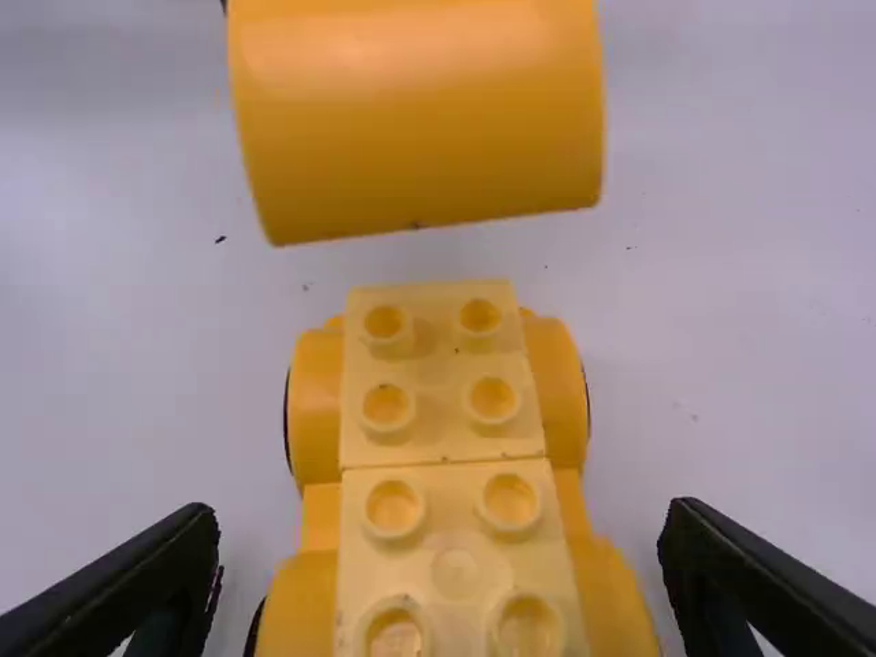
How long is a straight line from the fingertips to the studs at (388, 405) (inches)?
Roughly 1.0 inches.
